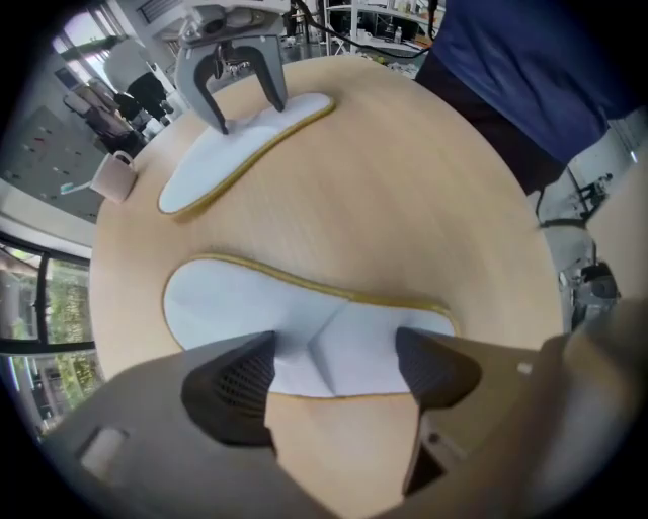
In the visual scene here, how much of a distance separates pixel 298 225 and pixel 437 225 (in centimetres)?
13.5

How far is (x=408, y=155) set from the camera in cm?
14.5

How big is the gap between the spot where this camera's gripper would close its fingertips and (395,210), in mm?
113

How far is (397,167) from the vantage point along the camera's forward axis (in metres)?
0.141

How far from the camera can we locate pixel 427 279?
124mm

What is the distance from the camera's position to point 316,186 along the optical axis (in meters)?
0.137

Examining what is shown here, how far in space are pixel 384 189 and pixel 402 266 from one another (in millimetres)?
75

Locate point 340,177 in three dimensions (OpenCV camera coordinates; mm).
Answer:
(12, -77, 139)

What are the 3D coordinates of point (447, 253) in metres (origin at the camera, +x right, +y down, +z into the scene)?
(0.115, -0.003, 0.127)

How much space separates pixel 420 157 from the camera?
14.5cm

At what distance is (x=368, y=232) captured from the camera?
0.423 ft

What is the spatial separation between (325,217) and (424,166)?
13.1 centimetres

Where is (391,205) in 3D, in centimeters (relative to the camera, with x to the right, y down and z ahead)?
(5.8, -4.8, 13.3)

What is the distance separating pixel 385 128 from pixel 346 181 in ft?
0.355

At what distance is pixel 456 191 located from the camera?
13.5 centimetres

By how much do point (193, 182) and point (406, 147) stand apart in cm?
24.1

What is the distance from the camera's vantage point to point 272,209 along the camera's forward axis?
133 millimetres

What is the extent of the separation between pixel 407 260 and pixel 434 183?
0.308 feet

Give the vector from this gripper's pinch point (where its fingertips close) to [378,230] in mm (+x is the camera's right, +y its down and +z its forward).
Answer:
(35, -76, 19)

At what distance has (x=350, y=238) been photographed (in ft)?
0.423

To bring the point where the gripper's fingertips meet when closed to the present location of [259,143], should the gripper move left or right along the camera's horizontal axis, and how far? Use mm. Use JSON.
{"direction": "left", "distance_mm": 85}
